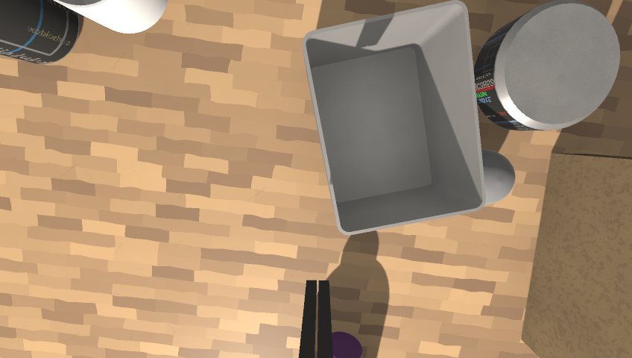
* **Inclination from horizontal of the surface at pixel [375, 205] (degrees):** 90°
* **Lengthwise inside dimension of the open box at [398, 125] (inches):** 4 inches
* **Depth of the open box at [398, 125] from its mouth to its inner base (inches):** 3 inches
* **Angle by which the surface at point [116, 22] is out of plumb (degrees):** 1°
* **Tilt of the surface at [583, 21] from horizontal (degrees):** 0°
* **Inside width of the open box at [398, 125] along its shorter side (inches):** 3 inches
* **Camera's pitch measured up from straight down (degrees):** 9°
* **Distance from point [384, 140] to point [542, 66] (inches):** 4 inches
